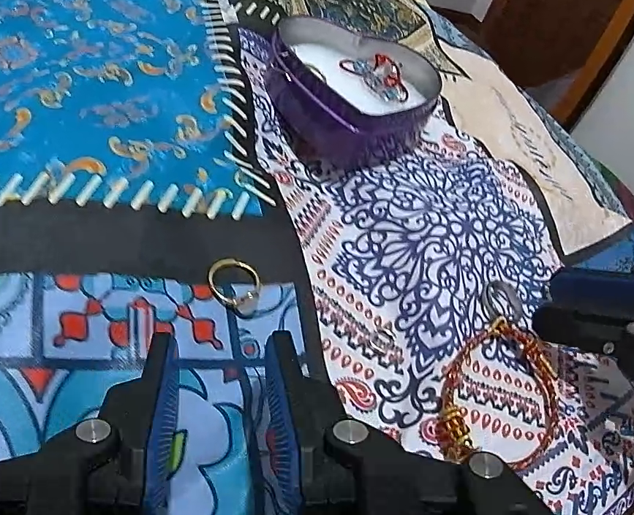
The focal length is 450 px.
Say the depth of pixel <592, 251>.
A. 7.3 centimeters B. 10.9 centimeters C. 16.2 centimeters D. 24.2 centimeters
D
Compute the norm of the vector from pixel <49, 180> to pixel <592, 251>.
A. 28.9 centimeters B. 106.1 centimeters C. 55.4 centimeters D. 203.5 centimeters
A
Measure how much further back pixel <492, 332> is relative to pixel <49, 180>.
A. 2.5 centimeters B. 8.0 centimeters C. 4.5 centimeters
C
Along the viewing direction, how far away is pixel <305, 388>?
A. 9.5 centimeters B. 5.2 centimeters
A
